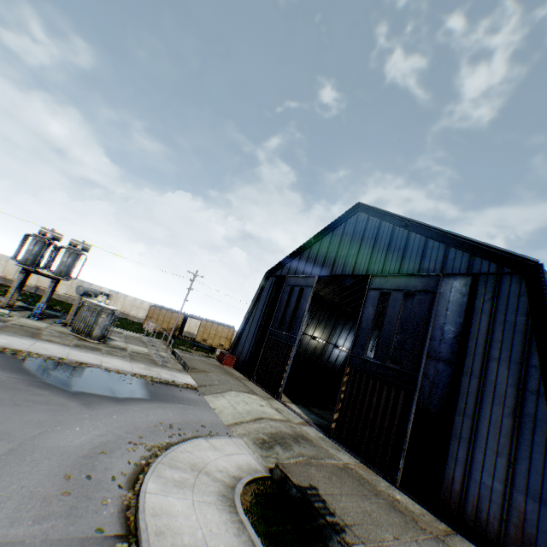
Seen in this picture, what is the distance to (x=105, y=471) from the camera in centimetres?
809

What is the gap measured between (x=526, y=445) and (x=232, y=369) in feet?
74.6

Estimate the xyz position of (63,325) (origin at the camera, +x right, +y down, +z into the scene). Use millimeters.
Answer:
(-18329, 4517, 23891)

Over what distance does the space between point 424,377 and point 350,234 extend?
39.7 ft

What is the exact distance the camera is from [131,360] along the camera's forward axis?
20.3 m

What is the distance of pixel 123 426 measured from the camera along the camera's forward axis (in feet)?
35.9

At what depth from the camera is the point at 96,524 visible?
6.28 metres

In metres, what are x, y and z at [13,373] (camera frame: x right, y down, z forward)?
(-11.61, 4.48, 12.20)

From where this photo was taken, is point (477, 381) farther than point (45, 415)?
Yes

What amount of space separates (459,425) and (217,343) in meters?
32.8

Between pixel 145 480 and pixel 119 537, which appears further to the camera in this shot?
pixel 145 480

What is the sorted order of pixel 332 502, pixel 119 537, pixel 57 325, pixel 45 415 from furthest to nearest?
pixel 57 325 → pixel 45 415 → pixel 332 502 → pixel 119 537

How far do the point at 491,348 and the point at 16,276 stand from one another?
50402 mm

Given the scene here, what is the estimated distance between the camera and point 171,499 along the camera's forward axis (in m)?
7.57

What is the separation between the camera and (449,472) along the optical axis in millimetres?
11367

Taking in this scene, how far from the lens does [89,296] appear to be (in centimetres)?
2303

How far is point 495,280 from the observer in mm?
12703

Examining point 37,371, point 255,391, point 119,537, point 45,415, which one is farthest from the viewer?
point 255,391

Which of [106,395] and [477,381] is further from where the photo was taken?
[106,395]

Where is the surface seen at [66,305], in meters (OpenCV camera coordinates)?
(-26.97, 4.17, 35.59)

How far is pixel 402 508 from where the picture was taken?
10570 mm

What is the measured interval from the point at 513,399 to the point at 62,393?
61.0ft

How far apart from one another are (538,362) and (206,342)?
36023 millimetres
